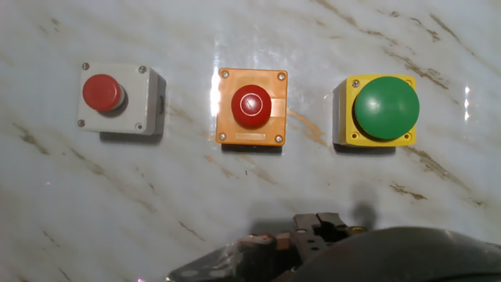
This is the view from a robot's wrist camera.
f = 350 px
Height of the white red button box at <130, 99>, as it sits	10cm.
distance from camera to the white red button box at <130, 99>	36cm.
